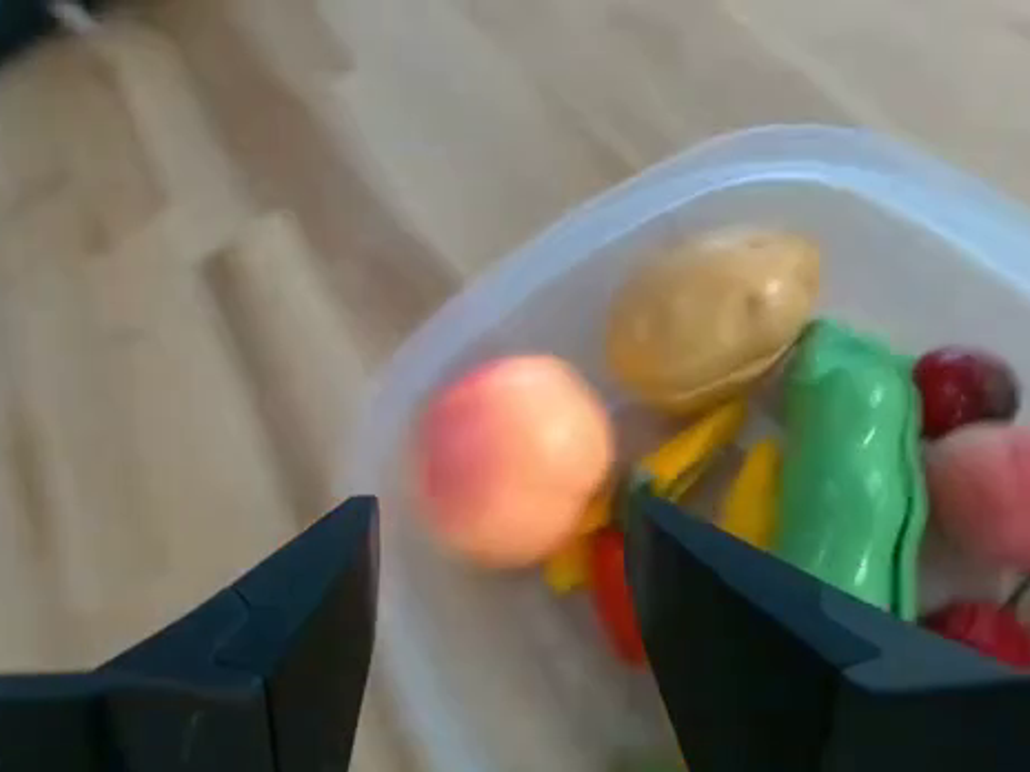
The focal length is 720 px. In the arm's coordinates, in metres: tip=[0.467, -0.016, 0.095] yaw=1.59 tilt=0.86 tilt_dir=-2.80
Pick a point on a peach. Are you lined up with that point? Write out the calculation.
Peach: pixel (511, 458)
Spot straight below the gripper: (592, 613)
Offset right in the picture ~ -0.012 m
Offset up in the picture ~ 0.032 m
Picture right, in the arm's axes = (cos(yaw), sin(yaw)) = (cos(1.59), sin(1.59)) = (-0.019, 1.000)
Picture up, in the arm's axes = (-sin(yaw), cos(yaw)) = (-1.000, -0.019)
Move = offset right * picture right + offset up * picture up = -0.012 * (-0.019, 1.000) + 0.032 * (-1.000, -0.019) = (-0.032, -0.013) m
New position = tip + move = (0.467, -0.016) + (-0.032, -0.013) = (0.435, -0.029) m
Length of the move = sqrt((-0.032)**2 + (-0.013)**2) = 0.035 m
Lined up (within 0.02 m)? 0.035 >= 0.02, so no
